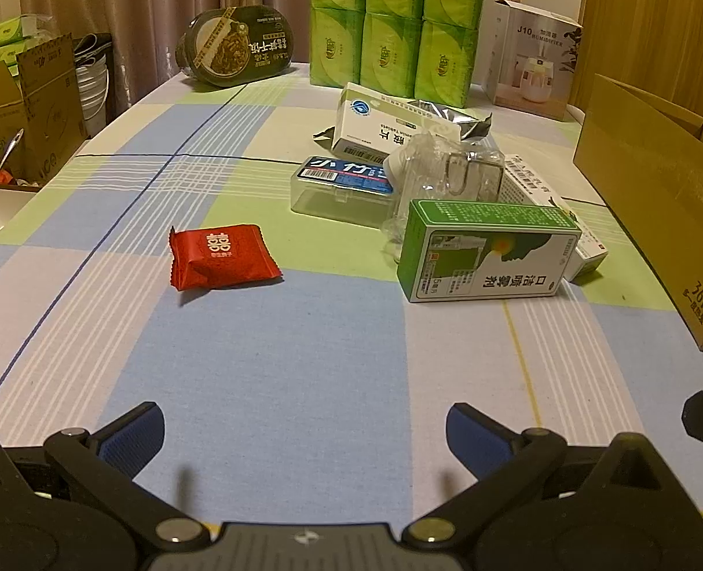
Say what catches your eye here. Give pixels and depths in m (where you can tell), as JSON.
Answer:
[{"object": "red snack packet", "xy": [222, 256], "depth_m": 0.249}, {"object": "clear plastic case", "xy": [337, 190]}, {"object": "checked tablecloth", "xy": [256, 372], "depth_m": 0.210}, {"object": "white medicine box", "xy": [384, 124], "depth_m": 0.361}]

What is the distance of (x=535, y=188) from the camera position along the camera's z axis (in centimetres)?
32.8

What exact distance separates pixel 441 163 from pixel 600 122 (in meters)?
0.296

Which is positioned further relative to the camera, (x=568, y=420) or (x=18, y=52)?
(x=18, y=52)

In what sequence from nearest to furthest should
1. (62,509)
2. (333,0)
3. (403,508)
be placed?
1. (62,509)
2. (403,508)
3. (333,0)

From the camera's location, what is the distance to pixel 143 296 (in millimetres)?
243

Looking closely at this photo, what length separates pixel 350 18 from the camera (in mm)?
548

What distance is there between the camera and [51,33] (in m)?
0.981

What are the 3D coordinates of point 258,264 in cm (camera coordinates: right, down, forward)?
(-5.6, -1.3, 25.8)

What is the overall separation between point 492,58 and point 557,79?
0.390 feet

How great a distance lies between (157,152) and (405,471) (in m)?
0.393

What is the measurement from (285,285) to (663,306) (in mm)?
308

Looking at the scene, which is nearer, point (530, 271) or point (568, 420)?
point (568, 420)

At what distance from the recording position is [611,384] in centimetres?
22.5

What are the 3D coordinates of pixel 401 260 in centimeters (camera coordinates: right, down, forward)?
(3.1, -1.6, 27.2)

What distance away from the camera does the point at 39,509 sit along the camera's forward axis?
0.164 feet

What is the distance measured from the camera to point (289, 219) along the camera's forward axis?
12.86 inches

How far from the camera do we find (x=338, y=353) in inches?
8.91
